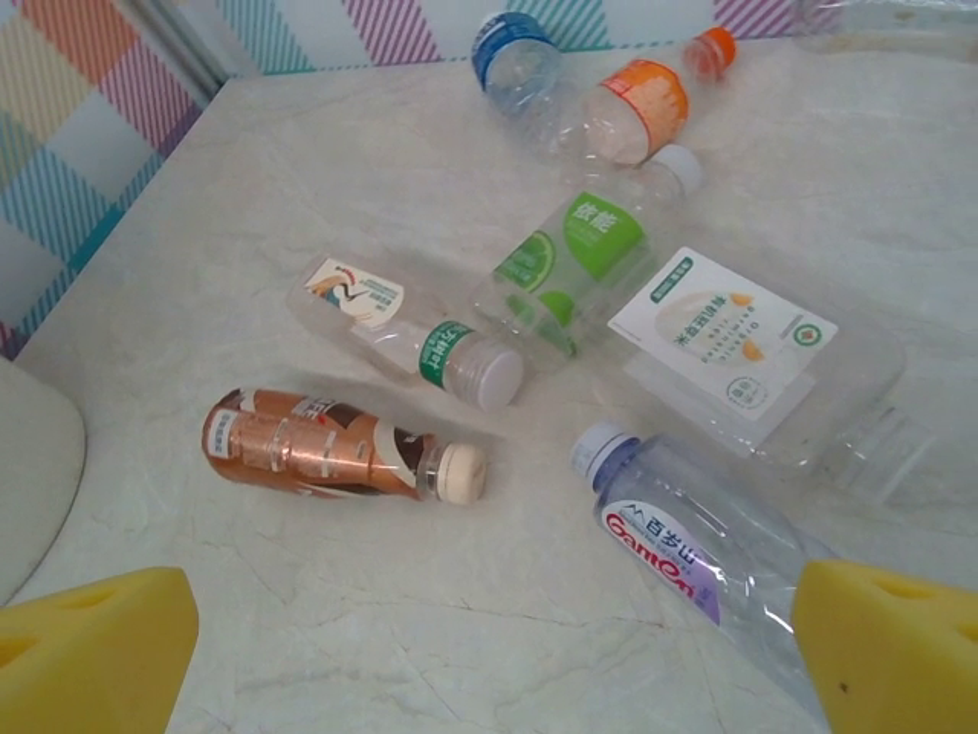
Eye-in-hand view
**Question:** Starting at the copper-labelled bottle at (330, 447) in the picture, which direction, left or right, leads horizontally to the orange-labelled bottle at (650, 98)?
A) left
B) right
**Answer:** B) right

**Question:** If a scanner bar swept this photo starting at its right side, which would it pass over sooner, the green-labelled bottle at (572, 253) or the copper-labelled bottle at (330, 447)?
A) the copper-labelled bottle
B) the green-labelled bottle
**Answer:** B) the green-labelled bottle

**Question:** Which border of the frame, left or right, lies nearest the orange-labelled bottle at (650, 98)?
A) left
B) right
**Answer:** B) right

